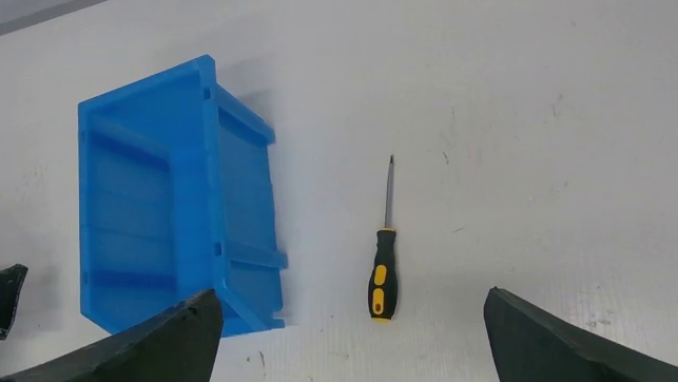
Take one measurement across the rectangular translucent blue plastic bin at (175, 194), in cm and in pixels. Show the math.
Physical size: about 17.4 cm
Edges: (79, 197), (271, 195)
Size in pixels = sqrt((271 - 79)^2 + (197 - 195)^2) = 192 px
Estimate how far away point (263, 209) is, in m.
0.450
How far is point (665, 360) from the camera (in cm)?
34.3
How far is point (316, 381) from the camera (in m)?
0.433
